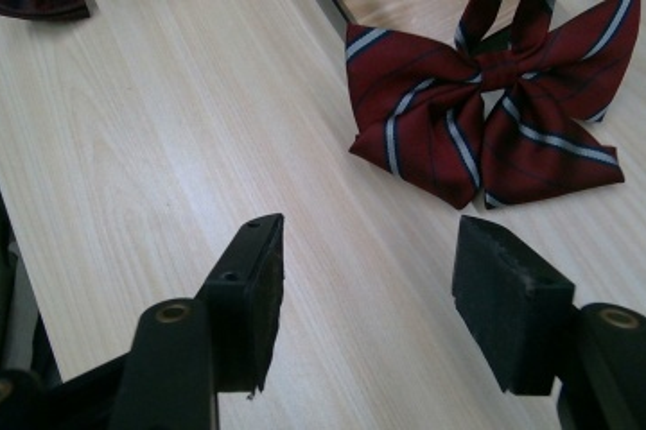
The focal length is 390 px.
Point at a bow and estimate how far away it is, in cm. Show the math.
Position in the image: (526, 154)
Opposite edges: (352, 104), (607, 104)
Size in the image = 607 - 352 = 255 px
Actual size ≈ 12.2 cm
Depth = focal length * actual size / size in the image = 390 * 12.2 / 255 = 18.7 cm
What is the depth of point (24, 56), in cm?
25.8
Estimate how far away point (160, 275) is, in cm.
21.8
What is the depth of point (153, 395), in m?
0.051
